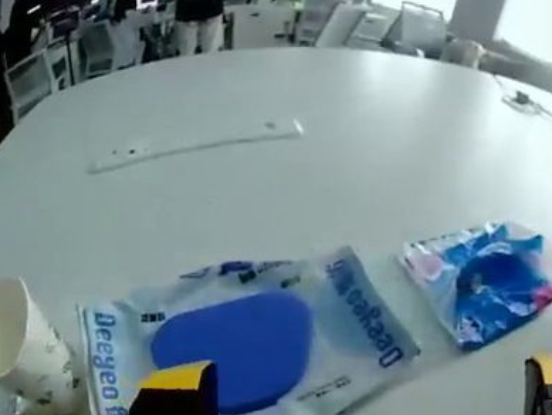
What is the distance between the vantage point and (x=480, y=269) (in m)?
0.196

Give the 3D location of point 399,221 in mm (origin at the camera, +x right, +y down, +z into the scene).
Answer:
(117, 12, 270)

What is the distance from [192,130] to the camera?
416mm

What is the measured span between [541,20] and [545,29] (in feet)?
0.288

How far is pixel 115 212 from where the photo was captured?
0.951ft

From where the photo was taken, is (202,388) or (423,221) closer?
(202,388)

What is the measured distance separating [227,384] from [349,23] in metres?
1.778

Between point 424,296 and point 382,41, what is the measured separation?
2519 mm

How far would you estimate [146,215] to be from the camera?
285 mm

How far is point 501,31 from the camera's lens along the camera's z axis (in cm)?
166.9

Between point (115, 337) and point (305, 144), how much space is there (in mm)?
302

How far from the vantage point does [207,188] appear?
312 millimetres

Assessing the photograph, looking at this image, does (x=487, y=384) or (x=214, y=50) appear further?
(x=214, y=50)

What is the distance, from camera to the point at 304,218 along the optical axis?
0.900ft

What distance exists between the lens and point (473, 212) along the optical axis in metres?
0.280

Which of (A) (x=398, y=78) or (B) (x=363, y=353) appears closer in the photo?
(B) (x=363, y=353)

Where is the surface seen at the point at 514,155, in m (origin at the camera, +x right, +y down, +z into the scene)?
(0.399, -0.103, 0.394)
